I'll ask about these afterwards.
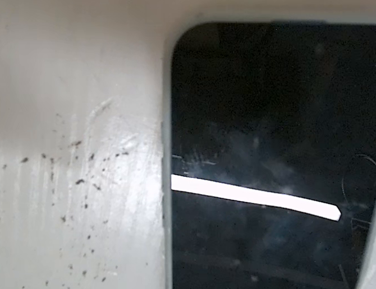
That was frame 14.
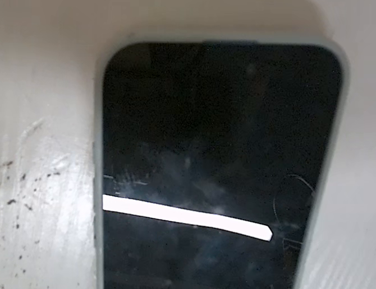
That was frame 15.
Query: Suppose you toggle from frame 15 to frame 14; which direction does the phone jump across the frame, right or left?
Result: Right
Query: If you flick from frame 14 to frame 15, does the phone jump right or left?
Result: Left
